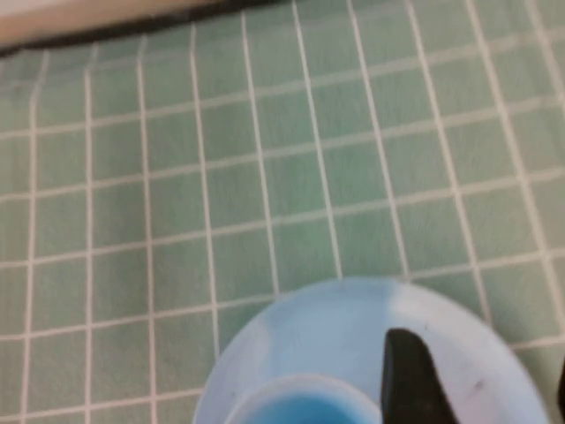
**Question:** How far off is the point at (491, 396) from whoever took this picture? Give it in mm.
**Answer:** 272 mm

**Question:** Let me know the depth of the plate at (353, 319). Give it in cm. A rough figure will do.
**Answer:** 29 cm

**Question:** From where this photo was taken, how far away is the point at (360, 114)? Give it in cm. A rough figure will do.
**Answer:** 34 cm

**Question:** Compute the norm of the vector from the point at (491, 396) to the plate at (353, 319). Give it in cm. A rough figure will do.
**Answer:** 8 cm

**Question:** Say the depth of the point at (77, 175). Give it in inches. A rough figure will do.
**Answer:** 14 in

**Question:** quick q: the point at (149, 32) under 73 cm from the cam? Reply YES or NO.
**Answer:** YES

